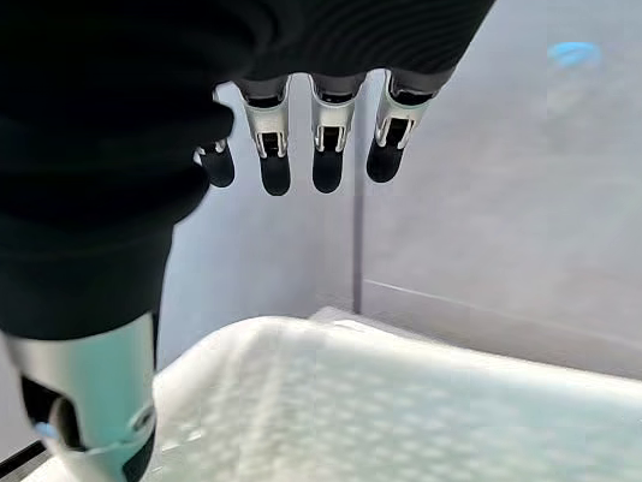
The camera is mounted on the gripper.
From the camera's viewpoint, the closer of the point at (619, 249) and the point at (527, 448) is the point at (527, 448).
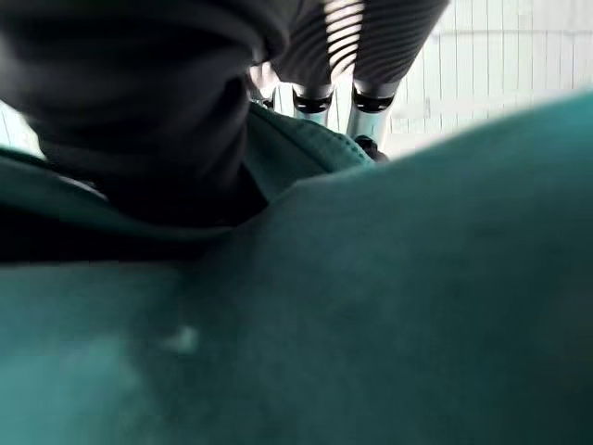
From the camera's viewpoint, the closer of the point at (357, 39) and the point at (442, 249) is the point at (442, 249).
